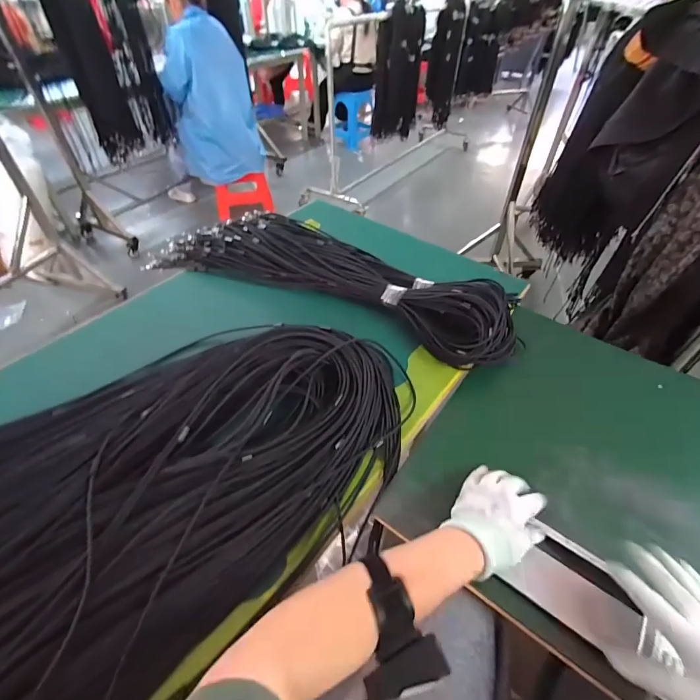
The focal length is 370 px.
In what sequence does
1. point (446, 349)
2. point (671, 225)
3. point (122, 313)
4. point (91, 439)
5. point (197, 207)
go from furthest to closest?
point (197, 207) > point (671, 225) > point (122, 313) > point (446, 349) > point (91, 439)

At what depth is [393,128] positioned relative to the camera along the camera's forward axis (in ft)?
8.202

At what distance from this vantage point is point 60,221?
2090mm

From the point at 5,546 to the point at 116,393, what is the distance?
0.216 m

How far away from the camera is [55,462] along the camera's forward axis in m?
0.451

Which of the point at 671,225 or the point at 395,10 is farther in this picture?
the point at 395,10

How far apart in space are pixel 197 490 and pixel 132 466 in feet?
0.280

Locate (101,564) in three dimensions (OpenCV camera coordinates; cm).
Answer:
(-25.0, 21.5, 37.6)

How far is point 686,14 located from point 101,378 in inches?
53.26

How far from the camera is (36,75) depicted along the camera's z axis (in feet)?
5.396

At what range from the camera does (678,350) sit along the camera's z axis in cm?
88.4

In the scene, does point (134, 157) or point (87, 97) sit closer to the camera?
point (87, 97)

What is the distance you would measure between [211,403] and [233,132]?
84.47 inches

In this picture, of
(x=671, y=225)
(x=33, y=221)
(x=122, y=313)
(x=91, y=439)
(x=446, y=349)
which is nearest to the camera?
(x=91, y=439)

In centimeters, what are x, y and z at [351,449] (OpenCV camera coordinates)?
(0.2, 12.4, 46.6)

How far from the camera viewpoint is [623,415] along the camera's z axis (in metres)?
0.646

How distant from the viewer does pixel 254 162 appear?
89.66 inches

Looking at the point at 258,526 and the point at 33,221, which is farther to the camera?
the point at 33,221

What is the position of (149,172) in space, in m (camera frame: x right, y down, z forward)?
(-1.208, -1.069, 2.255)

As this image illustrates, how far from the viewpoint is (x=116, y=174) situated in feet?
6.804

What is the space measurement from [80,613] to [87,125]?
2278 millimetres

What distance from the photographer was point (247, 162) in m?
2.280

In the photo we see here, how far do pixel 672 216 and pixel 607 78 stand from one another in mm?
852
